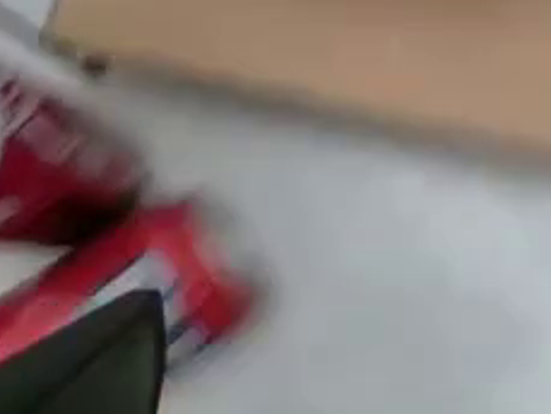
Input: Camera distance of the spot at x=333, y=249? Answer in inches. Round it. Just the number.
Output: 14
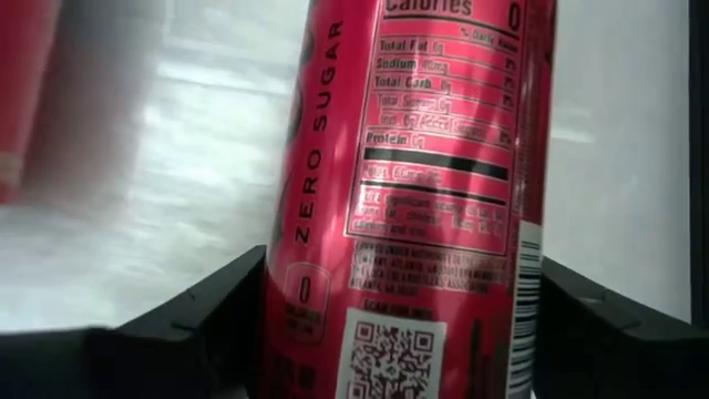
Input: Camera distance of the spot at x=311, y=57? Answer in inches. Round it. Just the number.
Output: 3
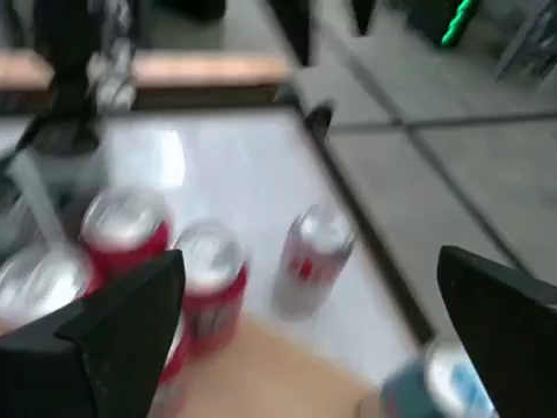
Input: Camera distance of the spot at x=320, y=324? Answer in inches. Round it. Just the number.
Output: 17
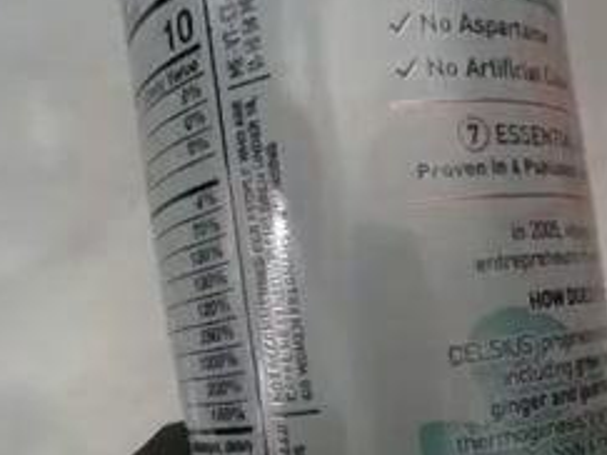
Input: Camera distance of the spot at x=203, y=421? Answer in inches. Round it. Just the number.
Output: 3
